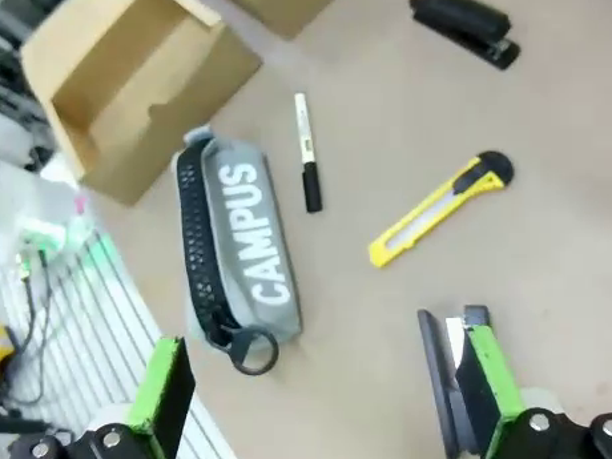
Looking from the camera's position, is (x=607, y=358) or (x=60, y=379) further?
(x=60, y=379)

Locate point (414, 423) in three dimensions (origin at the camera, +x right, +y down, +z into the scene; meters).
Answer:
(0.089, 0.158, 0.367)

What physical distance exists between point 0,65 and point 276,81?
2.091 meters

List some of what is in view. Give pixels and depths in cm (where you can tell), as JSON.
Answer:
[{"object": "stapler", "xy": [443, 378]}, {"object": "pouch", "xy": [236, 242], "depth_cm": 43.6}]

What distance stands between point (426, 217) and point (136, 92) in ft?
1.470

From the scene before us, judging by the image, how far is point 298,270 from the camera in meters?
0.451

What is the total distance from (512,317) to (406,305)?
0.090 m

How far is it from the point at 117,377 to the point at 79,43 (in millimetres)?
497

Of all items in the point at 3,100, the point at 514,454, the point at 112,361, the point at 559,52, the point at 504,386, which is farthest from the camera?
the point at 3,100

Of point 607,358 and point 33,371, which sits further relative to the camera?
point 33,371

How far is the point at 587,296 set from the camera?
33.7 cm

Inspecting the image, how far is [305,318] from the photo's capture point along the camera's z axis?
43.5 cm

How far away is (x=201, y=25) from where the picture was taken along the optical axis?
0.617 m

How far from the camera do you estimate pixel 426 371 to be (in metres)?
0.376

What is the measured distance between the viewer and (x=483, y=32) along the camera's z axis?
0.390 m

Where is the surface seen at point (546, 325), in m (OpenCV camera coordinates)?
(0.189, 0.076, 0.345)

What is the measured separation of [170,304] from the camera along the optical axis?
50.4 cm

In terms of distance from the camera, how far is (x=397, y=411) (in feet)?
1.233
